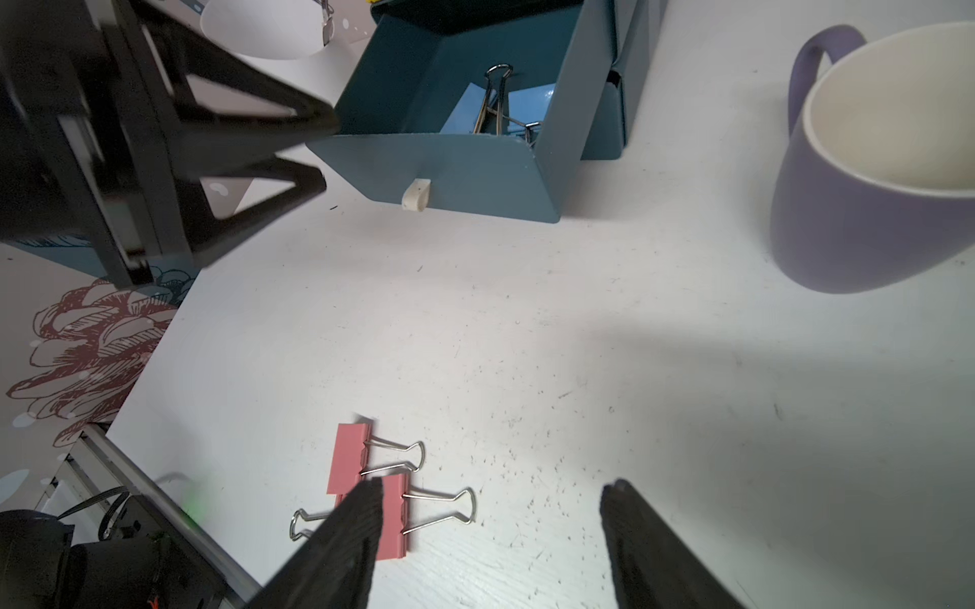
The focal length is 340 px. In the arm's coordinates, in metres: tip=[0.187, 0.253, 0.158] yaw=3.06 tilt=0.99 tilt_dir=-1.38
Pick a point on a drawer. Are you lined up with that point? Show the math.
Drawer: pixel (431, 52)
Going straight down, the gripper lands at: (581, 493)
Offset right in the image: about -0.080 m
Offset up in the image: about 0.342 m
Image right, in the arm's axes = (cos(yaw), sin(yaw)) = (cos(3.06), sin(3.06)) = (-0.997, 0.082)
Image up, in the arm's axes = (-sin(yaw), cos(yaw)) = (-0.082, -0.997)
Move = offset right * image right + offset up * image up = -0.080 * (-0.997, 0.082) + 0.342 * (-0.082, -0.997) = (0.052, -0.348) m
Target = tip + move = (0.187, 0.253) + (0.052, -0.348) = (0.239, -0.095) m
Distance to move = sqrt(0.052^2 + (-0.348)^2) = 0.352 m
Lined up (within 0.02 m)? 0.352 >= 0.02, so no
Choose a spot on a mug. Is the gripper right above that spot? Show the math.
Mug: pixel (875, 187)
Going straight down, the gripper lands at: (581, 493)
Offset right in the image: about 0.140 m
Offset up in the image: about 0.099 m
Image right, in the arm's axes = (cos(yaw), sin(yaw)) = (cos(3.06), sin(3.06)) = (-0.997, 0.082)
Image up, in the arm's axes = (-sin(yaw), cos(yaw)) = (-0.082, -0.997)
Move = offset right * image right + offset up * image up = 0.140 * (-0.997, 0.082) + 0.099 * (-0.082, -0.997) = (-0.148, -0.087) m
Target = tip + move = (0.187, 0.253) + (-0.148, -0.087) = (0.039, 0.166) m
Distance to move = sqrt((-0.148)^2 + (-0.087)^2) = 0.172 m
Lined up (within 0.02 m)? 0.172 >= 0.02, so no
